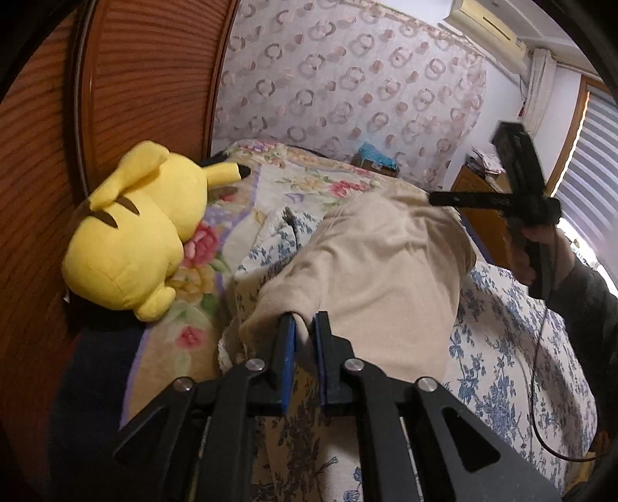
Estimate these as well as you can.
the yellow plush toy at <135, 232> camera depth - 30.9 cm.
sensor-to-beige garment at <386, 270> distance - 16.8 cm.
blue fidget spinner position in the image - Not in frame.
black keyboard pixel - Not found.
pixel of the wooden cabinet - <475, 185>
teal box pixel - <377, 156>
